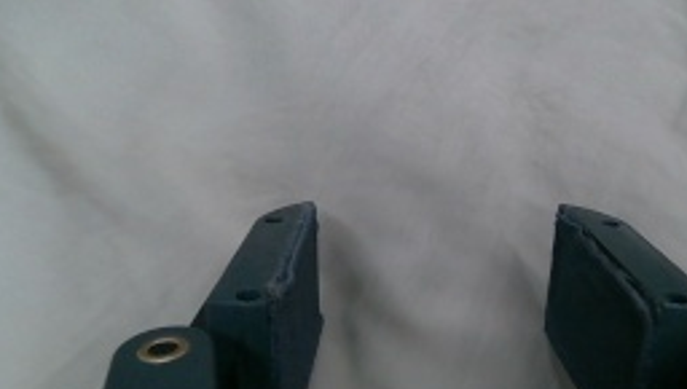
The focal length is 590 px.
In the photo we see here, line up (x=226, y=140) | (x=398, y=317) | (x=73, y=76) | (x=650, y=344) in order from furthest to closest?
(x=73, y=76)
(x=226, y=140)
(x=398, y=317)
(x=650, y=344)

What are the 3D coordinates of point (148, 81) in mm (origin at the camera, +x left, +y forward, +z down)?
(46, 145, -27)

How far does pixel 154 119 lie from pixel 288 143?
0.124 ft

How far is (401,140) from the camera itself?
0.387ft

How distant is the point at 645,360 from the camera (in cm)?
6.8

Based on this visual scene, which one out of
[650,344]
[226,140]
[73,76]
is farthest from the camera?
[73,76]

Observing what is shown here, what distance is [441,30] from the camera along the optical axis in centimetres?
14.6

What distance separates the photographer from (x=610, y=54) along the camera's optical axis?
14.2 cm

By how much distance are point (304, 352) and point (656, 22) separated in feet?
0.41

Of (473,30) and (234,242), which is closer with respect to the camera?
(234,242)

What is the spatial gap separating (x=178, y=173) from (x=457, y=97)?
0.200 ft

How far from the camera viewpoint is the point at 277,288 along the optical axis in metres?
0.07

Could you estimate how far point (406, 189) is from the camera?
0.11m

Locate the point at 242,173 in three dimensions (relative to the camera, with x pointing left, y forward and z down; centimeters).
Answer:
(2.0, 11.7, -0.4)

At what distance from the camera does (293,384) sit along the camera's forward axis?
0.257 ft

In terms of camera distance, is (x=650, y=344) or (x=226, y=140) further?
(x=226, y=140)

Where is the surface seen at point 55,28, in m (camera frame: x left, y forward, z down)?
(0.072, 0.155, -0.042)

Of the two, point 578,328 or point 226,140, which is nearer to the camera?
point 578,328

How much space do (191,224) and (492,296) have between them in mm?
56

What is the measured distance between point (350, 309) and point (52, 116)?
88 mm

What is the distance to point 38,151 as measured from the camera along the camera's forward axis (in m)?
0.13

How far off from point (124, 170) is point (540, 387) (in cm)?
9.7

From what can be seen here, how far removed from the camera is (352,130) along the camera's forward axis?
12.1 cm
